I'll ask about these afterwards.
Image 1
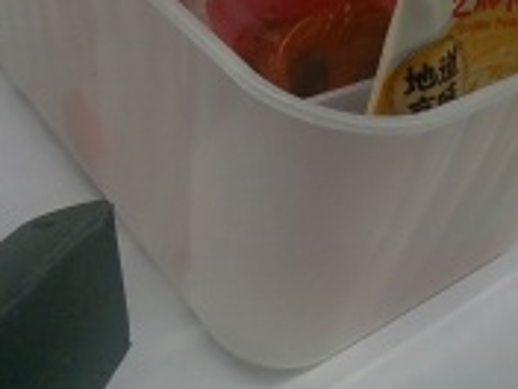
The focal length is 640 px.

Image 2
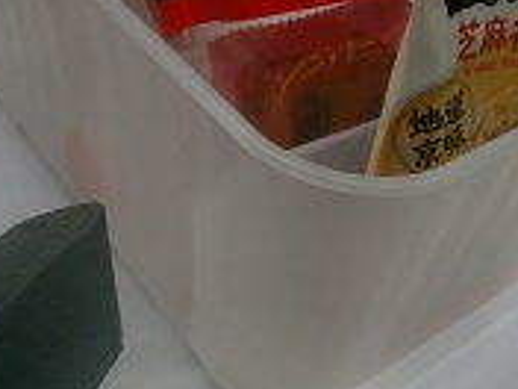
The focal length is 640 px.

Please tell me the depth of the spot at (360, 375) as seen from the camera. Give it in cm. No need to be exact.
16

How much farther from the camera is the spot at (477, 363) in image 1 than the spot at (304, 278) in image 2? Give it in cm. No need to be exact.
6

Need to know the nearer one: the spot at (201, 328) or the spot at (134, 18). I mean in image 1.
spot at (134, 18)

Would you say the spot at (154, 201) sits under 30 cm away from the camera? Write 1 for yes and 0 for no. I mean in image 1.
1

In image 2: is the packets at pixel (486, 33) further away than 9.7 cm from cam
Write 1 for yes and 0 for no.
1

